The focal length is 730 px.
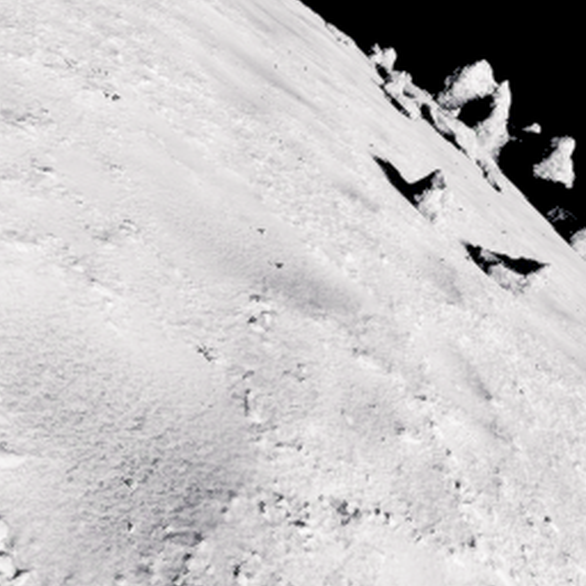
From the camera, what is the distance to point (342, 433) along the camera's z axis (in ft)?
9.42

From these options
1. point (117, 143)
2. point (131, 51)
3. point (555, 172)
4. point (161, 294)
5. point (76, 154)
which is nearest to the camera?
point (161, 294)

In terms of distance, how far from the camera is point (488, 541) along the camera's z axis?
302 cm

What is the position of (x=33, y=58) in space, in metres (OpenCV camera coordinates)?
(-1.26, -1.17, 3.61)

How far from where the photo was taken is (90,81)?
3.87m

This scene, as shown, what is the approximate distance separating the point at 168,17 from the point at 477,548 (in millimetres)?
5110

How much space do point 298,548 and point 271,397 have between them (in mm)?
632

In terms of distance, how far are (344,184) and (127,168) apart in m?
2.92

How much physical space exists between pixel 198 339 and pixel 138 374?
0.40 m

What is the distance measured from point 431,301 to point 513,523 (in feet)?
6.68

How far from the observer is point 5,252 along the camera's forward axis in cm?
232

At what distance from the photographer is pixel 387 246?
543cm

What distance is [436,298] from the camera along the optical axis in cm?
523

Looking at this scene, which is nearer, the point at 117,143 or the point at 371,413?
the point at 371,413

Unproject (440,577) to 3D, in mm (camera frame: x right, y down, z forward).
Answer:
(509, 923, 2585)

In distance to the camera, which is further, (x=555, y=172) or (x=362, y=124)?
(x=555, y=172)

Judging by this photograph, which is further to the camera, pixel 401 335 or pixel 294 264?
pixel 401 335

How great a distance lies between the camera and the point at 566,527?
12.0ft

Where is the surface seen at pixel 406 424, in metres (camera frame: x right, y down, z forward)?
(0.51, 0.55, 3.31)

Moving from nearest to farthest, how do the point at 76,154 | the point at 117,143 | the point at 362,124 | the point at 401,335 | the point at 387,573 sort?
the point at 387,573 < the point at 76,154 < the point at 117,143 < the point at 401,335 < the point at 362,124

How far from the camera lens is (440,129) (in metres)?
16.0

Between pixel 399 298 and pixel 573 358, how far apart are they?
3.07 meters

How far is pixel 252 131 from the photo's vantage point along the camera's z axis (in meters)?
5.29
